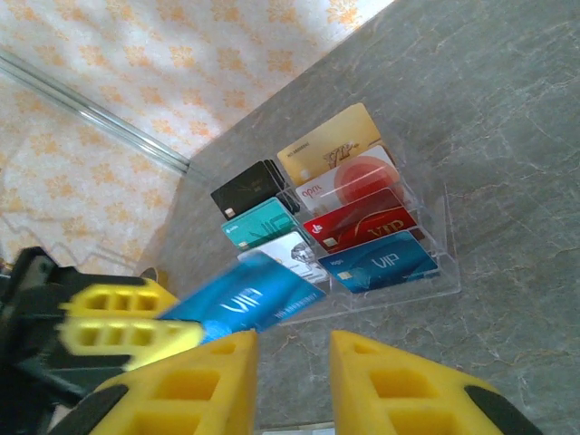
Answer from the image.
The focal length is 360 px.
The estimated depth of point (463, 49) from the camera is three hundred sixty-one millimetres.
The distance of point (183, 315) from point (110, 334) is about thirty-five millimetres.
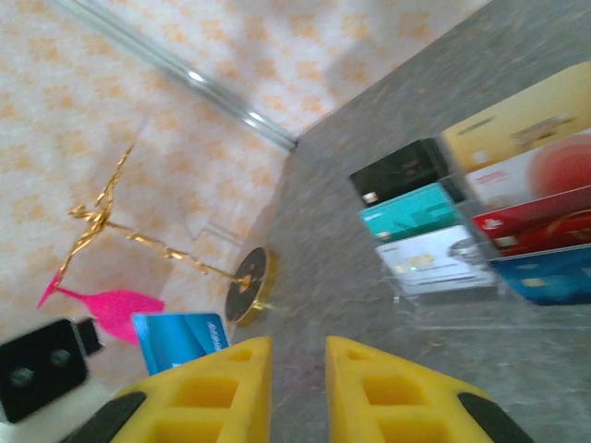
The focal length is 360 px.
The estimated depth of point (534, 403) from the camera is two hundred thirty-seven millimetres.
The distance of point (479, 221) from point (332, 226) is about three hundred eleven millimetres.
